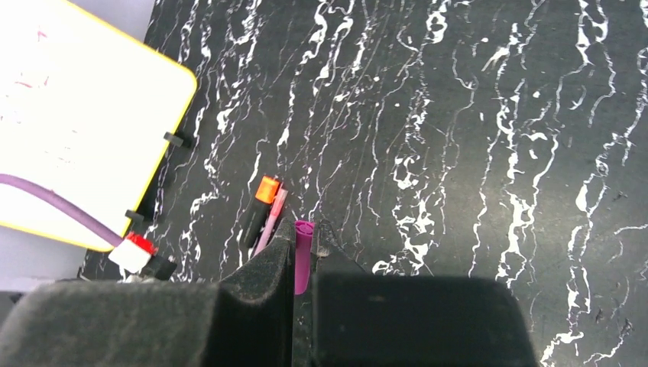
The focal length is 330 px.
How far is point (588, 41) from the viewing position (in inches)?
13.84

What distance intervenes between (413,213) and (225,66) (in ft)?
1.291

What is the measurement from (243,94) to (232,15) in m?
0.152

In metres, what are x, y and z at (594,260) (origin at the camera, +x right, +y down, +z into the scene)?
(0.267, 0.073, 0.325)

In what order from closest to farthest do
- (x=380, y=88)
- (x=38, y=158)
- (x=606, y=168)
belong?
(x=606, y=168)
(x=380, y=88)
(x=38, y=158)

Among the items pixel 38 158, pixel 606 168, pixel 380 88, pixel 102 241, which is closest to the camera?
pixel 606 168

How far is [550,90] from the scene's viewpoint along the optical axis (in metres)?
0.360

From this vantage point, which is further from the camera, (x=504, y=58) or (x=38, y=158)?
(x=38, y=158)

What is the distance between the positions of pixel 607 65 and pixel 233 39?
51.5 cm

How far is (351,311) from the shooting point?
3.2 centimetres

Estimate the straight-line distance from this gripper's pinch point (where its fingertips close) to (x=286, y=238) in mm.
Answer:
32

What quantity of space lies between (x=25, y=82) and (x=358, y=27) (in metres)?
0.474

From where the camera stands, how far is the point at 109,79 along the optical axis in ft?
1.623

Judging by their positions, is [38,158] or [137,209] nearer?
[38,158]

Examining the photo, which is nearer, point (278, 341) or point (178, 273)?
point (278, 341)

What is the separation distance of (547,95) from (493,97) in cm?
5.4

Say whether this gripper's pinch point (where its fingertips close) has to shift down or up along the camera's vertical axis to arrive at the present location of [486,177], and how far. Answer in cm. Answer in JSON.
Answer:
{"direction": "up", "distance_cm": 2.8}

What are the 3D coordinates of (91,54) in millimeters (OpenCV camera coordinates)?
(-339, -192, 476)

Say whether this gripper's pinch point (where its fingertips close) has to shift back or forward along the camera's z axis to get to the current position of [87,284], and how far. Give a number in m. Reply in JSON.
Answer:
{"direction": "back", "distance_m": 0.115}

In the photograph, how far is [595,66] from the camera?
0.346m

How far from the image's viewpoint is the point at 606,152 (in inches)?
13.10

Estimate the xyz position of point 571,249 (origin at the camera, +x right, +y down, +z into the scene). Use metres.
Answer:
(0.252, 0.064, 0.334)

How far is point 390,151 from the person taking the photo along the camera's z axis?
0.424 metres

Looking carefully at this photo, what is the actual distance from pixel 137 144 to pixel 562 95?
0.593m

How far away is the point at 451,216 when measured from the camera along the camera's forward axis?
0.384m

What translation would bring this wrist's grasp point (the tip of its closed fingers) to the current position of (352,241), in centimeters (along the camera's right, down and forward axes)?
(4.4, 5.3, 28.0)

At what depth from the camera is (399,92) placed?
430 mm
